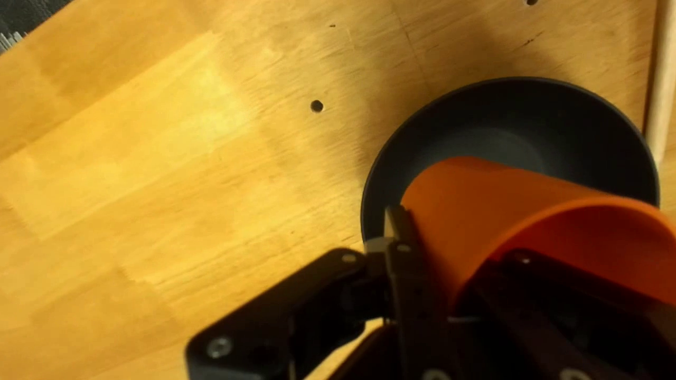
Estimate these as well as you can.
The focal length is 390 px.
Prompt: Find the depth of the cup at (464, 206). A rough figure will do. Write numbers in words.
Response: One hundred thirty millimetres

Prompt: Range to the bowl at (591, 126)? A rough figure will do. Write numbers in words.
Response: Two hundred twenty-eight millimetres

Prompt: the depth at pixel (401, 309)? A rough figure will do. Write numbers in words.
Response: Ninety millimetres

